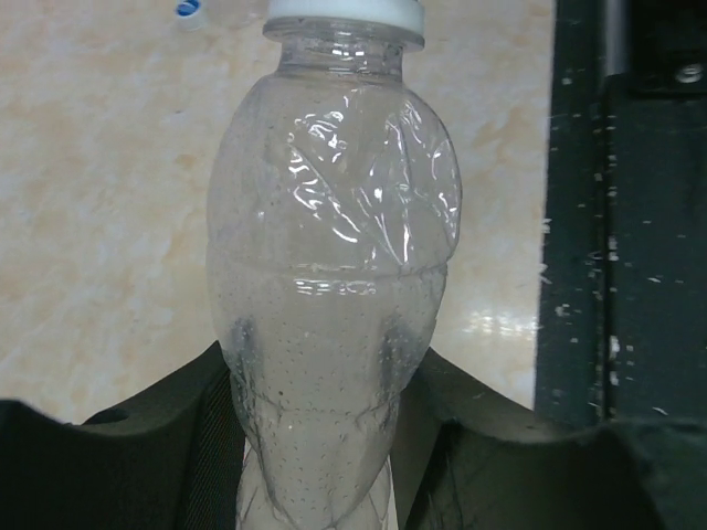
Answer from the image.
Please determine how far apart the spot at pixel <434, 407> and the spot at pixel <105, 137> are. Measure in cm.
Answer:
Around 42.3 centimetres, point to point.
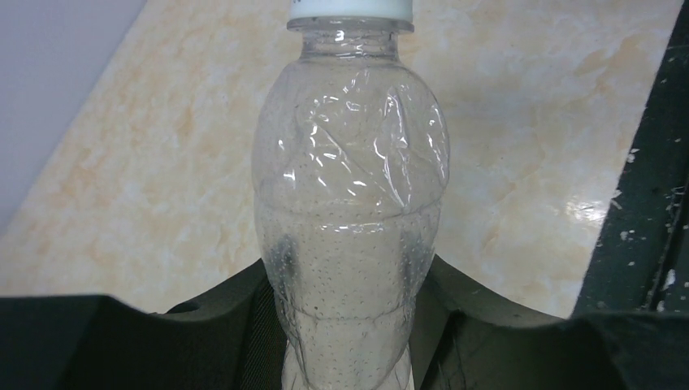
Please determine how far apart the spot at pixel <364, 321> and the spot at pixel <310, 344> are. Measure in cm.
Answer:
Around 1.6 centimetres, point to point.
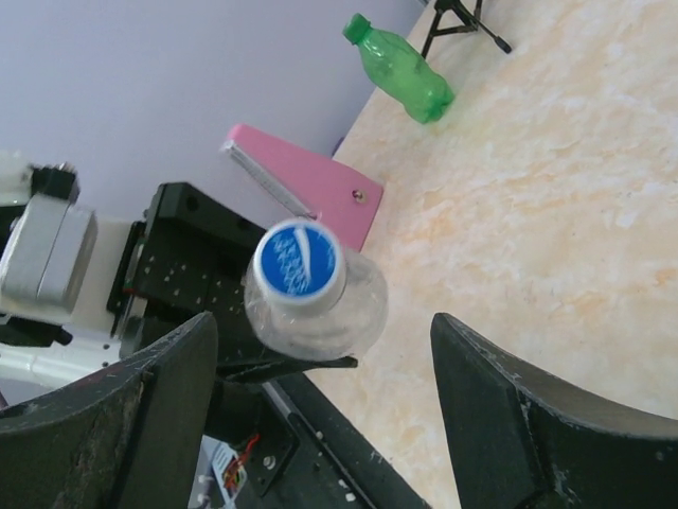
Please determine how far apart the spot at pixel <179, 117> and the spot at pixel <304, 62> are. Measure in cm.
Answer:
Around 24.2 centimetres, point to point.
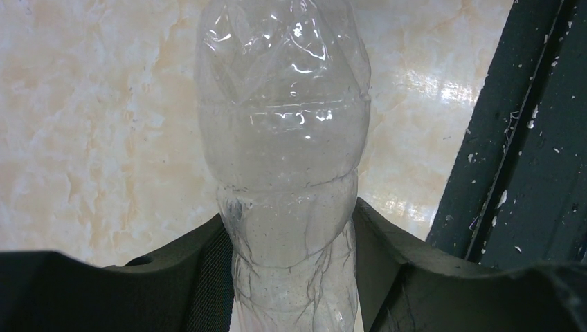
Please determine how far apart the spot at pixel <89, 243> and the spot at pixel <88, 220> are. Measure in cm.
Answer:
Around 2.1 centimetres, point to point.
